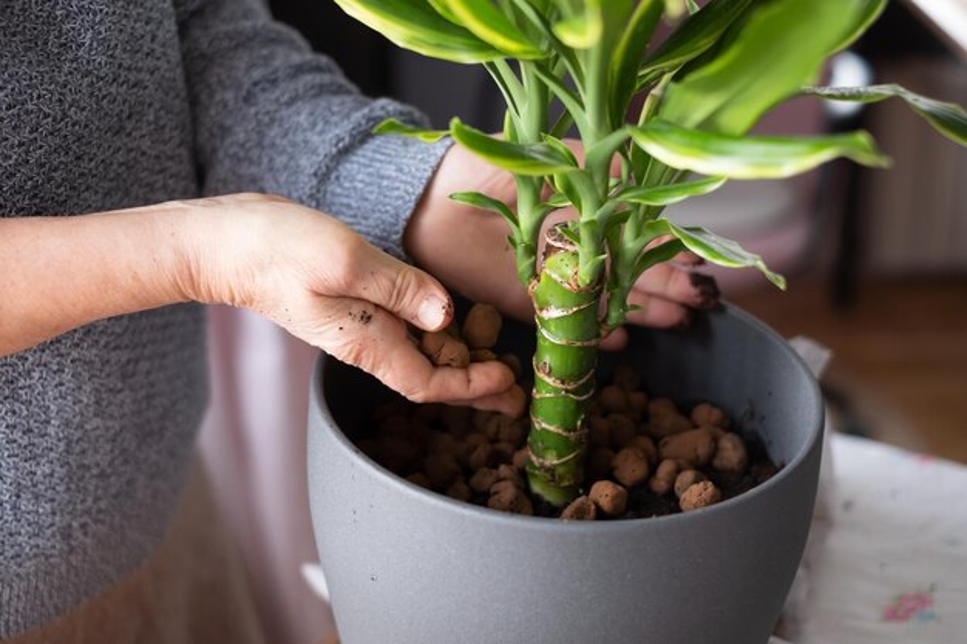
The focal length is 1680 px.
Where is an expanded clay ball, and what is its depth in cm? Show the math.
Pixel: (689, 447)
Edge pixels: (658, 447), (714, 447)
Span in the image = 714 - 658 = 56 px
Actual span ≈ 2.1 cm
Depth = focal length * actual span / span in the image = 1680 * 2.1 / 56 = 63.0 cm
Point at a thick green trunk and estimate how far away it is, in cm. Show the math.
Pixel: (561, 372)
Edge pixels: (558, 505), (564, 237)
Span in the image = sqrt((564 - 558)^2 + (505 - 237)^2) = 268 px
Actual span ≈ 9.7 cm
Depth = focal length * actual span / span in the image = 1680 * 9.7 / 268 = 60.8 cm
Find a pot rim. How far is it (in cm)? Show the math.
Pixel: (589, 524)
Edge pixels: (371, 473), (821, 440)
Span in the image = sqrt((821 - 371)^2 + (473 - 440)^2) = 451 px
Actual span ≈ 14.8 cm
Depth = focal length * actual span / span in the image = 1680 * 14.8 / 451 = 55.1 cm
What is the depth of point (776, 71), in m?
0.50
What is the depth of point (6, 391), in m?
0.67
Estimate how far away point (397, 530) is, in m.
0.56
